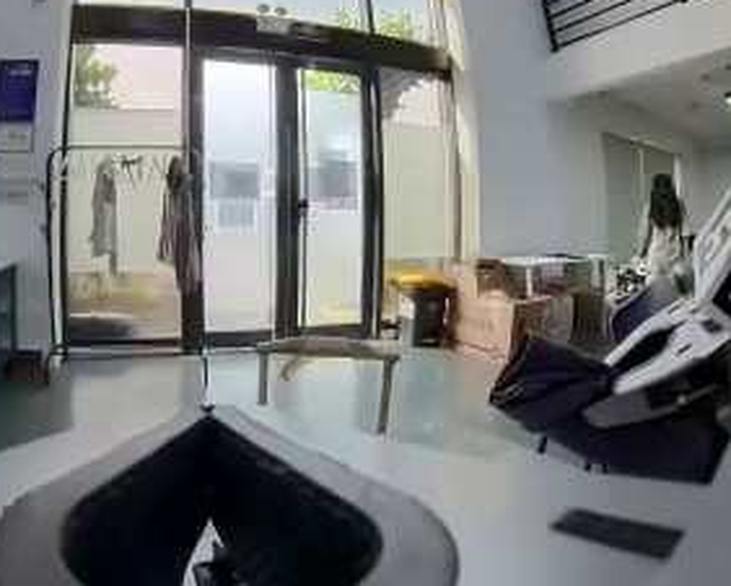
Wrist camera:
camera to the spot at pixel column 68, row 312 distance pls About 2.18 m from the camera.
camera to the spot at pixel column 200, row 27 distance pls About 2.31 m from the camera.
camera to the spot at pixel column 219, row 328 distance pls About 2.83 m from the camera.
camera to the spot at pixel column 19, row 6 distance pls About 1.41 m from the camera.
